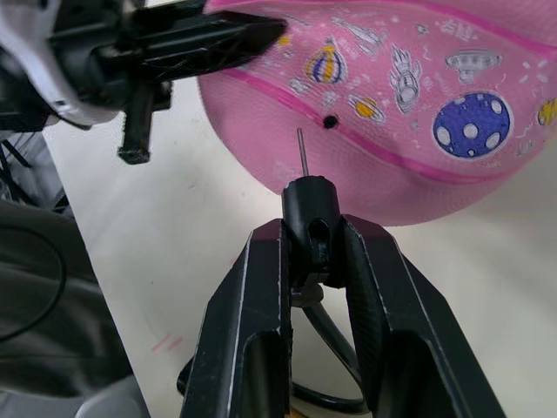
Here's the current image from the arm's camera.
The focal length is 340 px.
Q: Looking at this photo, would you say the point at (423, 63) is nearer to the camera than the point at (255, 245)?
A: No
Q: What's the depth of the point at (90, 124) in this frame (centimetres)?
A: 17.2 cm
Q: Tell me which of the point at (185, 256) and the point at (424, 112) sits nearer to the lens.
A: The point at (424, 112)
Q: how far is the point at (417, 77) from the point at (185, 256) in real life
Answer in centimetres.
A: 23.0 cm
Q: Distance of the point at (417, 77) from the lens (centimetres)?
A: 12.8 cm
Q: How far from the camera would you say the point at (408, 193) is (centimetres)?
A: 14.1 cm
